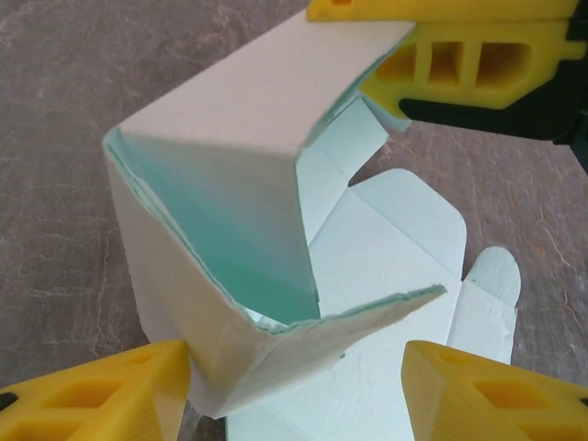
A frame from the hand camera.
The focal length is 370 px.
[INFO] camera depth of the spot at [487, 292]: 0.254 m.
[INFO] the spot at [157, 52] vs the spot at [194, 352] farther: The spot at [157, 52].
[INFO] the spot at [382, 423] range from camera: 0.175 m.
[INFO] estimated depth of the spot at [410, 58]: 0.092 m.
